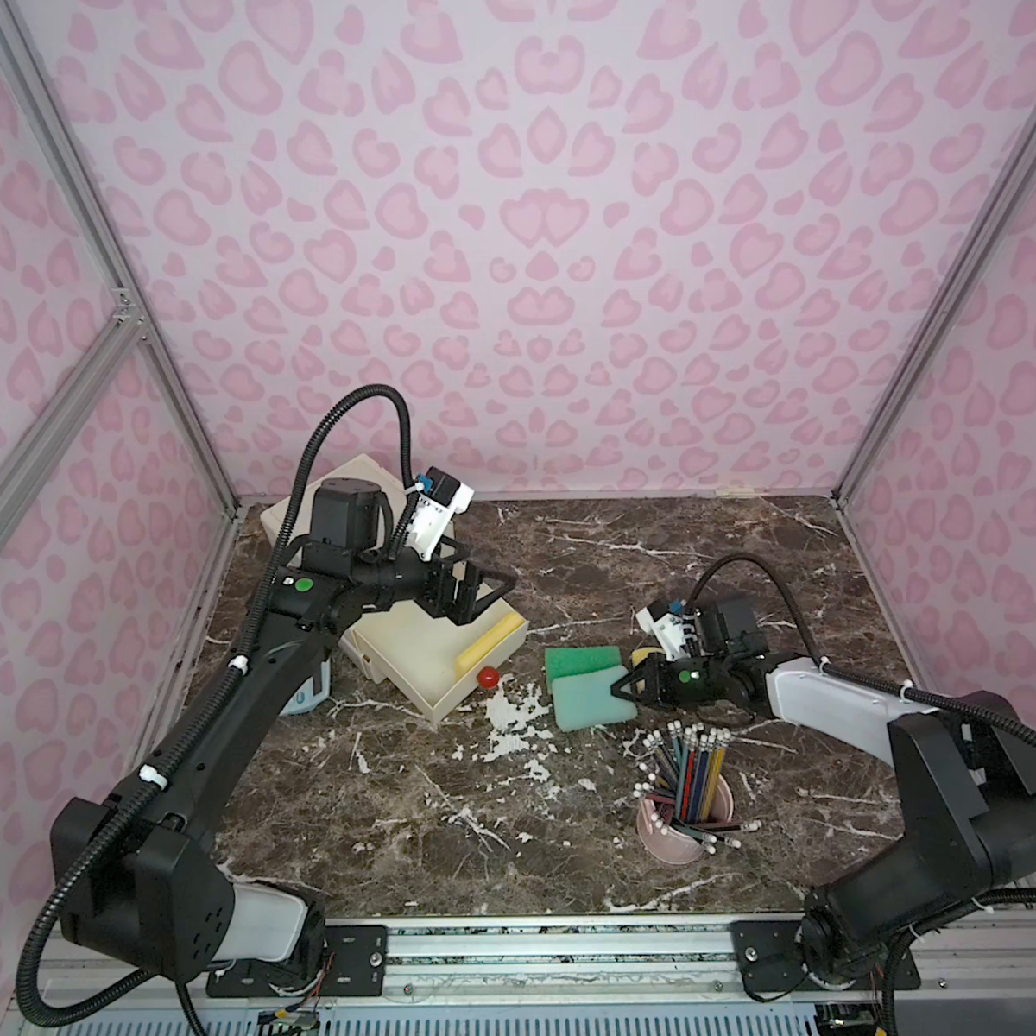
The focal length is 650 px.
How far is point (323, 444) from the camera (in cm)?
52.4
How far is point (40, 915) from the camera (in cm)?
36.7
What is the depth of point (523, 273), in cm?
94.9
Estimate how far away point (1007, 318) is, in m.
0.880
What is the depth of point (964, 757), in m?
0.512
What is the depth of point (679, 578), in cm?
111.3
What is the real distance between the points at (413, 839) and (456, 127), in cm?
91.0
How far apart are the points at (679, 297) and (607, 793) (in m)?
0.734
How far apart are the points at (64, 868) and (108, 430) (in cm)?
70.1
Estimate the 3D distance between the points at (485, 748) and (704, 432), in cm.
67.8
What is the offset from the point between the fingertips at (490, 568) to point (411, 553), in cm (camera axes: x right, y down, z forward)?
-8.2, -1.8, -7.5
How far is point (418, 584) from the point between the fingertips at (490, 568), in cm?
11.4
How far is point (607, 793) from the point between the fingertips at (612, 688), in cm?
14.0
